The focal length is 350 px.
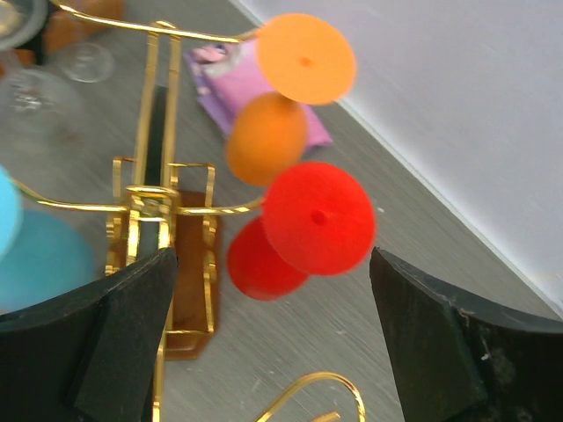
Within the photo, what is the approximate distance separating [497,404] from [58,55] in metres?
0.62

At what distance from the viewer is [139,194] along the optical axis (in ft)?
0.58

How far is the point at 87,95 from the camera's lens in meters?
0.49

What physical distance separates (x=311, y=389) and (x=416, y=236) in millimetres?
296

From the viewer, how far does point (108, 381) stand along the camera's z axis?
0.09 m

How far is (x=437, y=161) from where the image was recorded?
599mm

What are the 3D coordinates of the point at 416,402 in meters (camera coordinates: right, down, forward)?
(0.041, 0.055, 0.101)

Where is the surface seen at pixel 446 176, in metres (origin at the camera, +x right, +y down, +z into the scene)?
(0.300, -0.069, 0.608)

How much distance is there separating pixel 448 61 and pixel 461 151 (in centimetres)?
15.0

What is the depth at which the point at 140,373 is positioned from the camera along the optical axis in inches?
4.37

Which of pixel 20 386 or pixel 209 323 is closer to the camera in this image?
pixel 20 386

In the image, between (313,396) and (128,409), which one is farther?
(313,396)

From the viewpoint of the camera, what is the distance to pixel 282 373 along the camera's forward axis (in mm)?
444

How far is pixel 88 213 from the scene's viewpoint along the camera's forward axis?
43.7 cm

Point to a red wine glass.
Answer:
(317, 219)

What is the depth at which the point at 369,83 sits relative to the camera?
585 mm

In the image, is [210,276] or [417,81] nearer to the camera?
[210,276]

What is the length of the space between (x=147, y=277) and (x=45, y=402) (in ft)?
0.17
